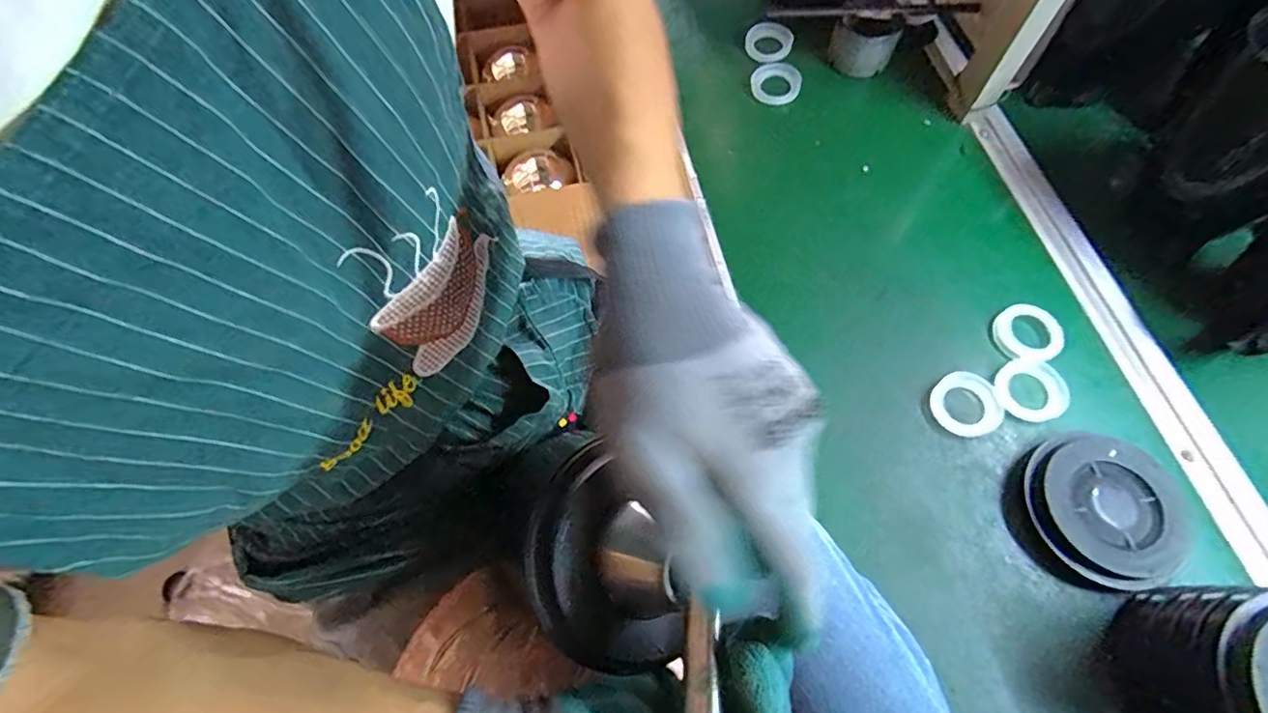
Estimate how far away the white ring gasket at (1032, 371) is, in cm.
50.4
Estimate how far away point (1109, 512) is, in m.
0.44
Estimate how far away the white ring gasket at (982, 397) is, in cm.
50.3
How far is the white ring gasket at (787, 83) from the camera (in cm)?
67.3
